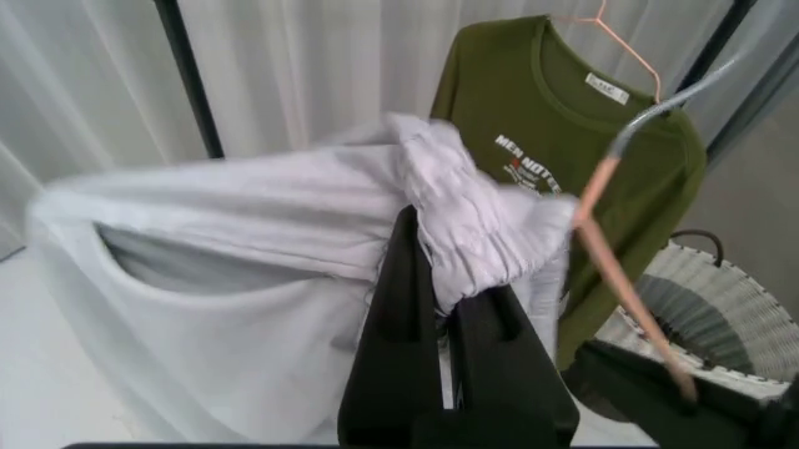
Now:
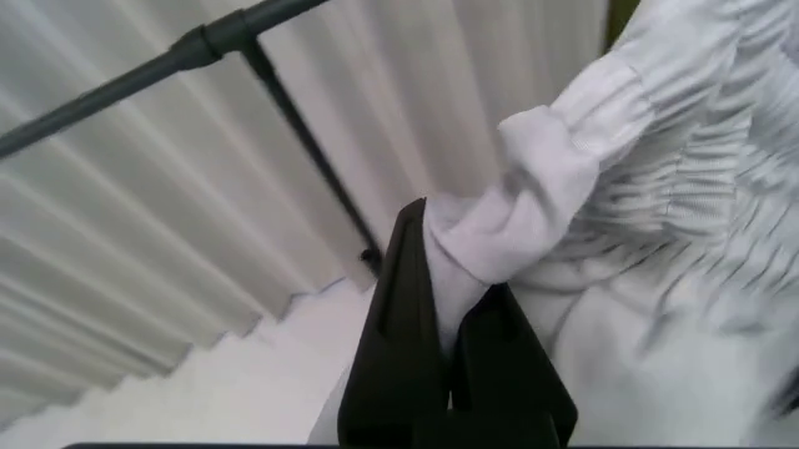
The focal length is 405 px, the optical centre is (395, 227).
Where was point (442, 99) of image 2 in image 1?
[346, 84]
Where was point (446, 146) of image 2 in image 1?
[336, 130]
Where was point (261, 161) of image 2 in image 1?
[131, 76]
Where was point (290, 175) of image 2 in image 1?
[162, 102]
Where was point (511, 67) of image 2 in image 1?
[416, 80]
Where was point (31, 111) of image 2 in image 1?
out of view
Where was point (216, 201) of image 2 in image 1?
[58, 100]
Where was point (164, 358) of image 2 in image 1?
out of view
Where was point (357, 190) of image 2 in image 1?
[234, 142]
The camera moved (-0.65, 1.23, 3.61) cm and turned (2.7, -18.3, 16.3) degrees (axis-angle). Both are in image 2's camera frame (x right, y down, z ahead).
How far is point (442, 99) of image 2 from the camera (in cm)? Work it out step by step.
In image 1: (346, 84)
Lens distortion: small
Corrected for the turn = (346, 84) rotated by (-2.7, 18.3, -16.3) degrees = (439, 106)
Disparity in y = 106 - 99 = 7 px, too small to triangulate
Depth ≈ 117.3 cm
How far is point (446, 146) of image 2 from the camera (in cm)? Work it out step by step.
In image 1: (336, 130)
Lens distortion: small
Corrected for the turn = (336, 130) rotated by (-2.7, 18.3, -16.3) degrees = (443, 152)
Disparity in y = 152 - 146 = 6 px, too small to triangulate
Depth ≈ 129.3 cm
